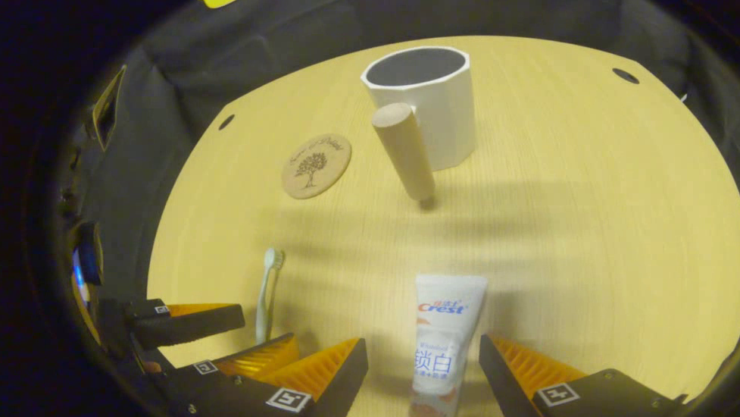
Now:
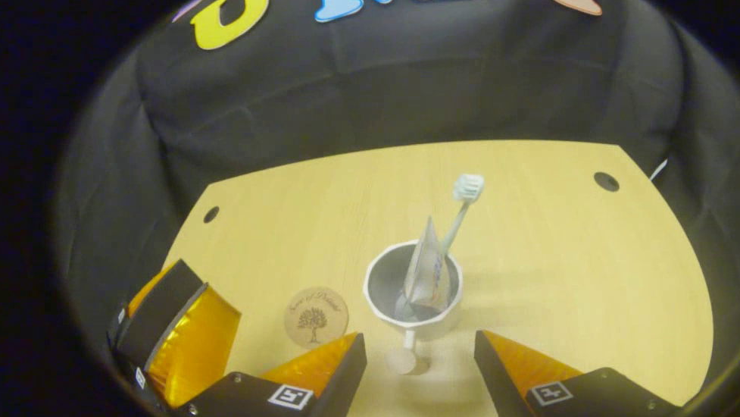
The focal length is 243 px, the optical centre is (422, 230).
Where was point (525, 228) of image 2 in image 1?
[540, 87]
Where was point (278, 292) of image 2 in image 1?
[281, 155]
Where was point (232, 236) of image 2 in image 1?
[244, 133]
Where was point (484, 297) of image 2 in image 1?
[500, 131]
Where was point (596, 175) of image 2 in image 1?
[616, 70]
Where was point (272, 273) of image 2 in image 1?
[278, 142]
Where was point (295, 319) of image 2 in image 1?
[293, 169]
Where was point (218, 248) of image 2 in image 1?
[230, 144]
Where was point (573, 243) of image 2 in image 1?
[593, 105]
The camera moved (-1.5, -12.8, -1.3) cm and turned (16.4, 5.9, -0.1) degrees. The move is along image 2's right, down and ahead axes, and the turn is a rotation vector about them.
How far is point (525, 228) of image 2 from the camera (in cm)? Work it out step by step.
Same point in image 1: (540, 87)
Lens distortion: too large to triangulate
Depth by eye ≈ 30.5 cm
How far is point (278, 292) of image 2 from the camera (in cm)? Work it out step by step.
Same point in image 1: (281, 155)
Lens distortion: too large to triangulate
Depth by eye ≈ 27.4 cm
